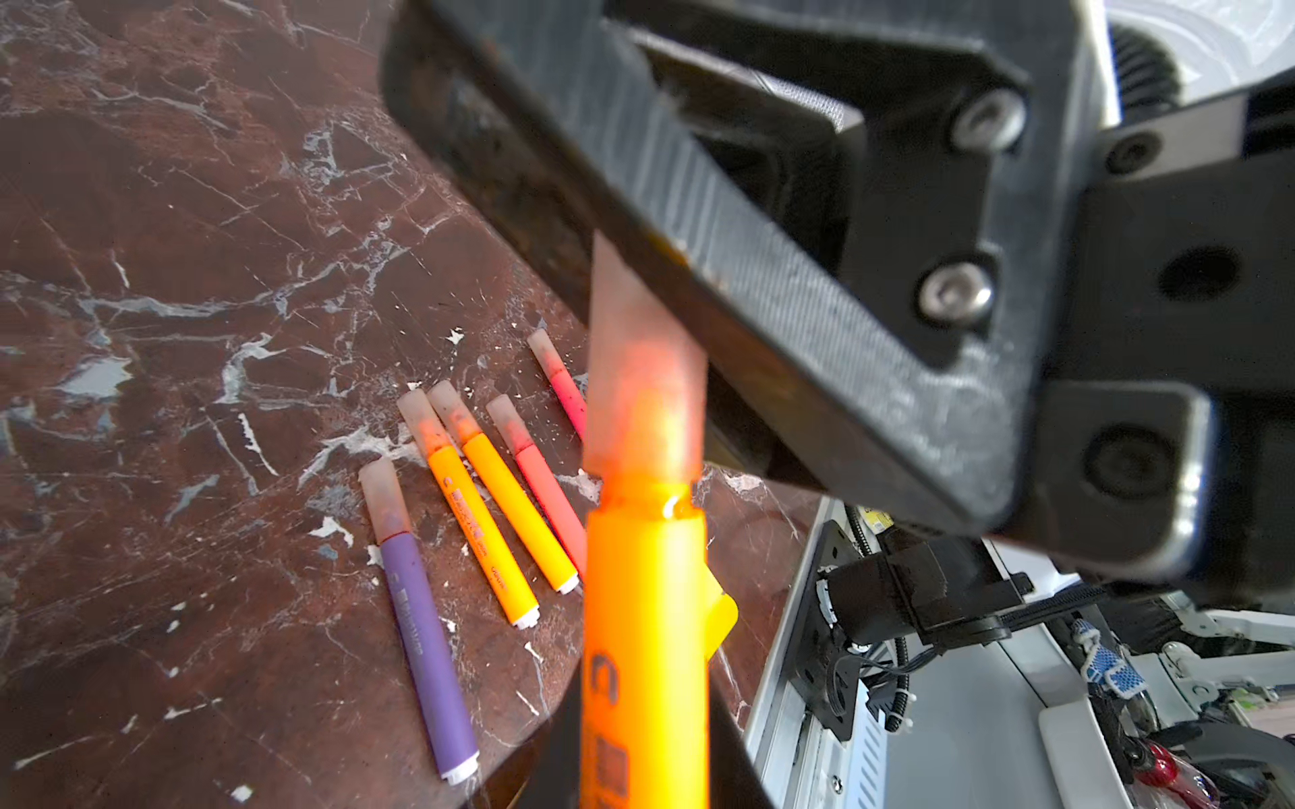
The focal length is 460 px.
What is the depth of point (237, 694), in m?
0.163
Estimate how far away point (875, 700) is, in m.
0.397
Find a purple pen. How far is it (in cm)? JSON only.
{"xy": [447, 720], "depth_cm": 18.9}
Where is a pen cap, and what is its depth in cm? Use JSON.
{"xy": [380, 484], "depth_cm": 21.9}
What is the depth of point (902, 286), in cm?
6.2
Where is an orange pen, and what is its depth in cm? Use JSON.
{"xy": [479, 526], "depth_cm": 23.8}
